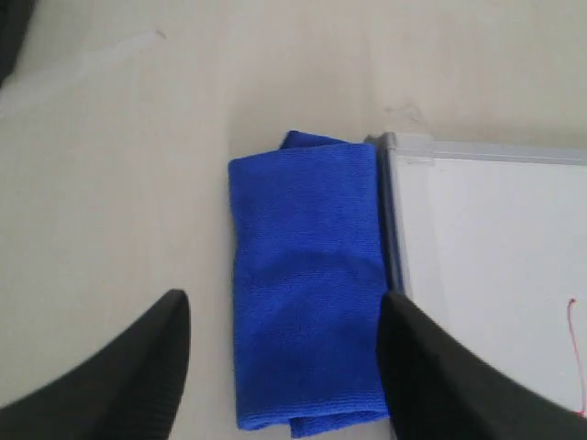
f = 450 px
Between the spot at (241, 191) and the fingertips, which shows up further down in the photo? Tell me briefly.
In the photo, the fingertips appear further down.

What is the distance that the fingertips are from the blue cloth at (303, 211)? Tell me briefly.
12.8 centimetres away.

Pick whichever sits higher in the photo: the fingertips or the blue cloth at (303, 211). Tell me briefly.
The blue cloth at (303, 211) is higher in the photo.

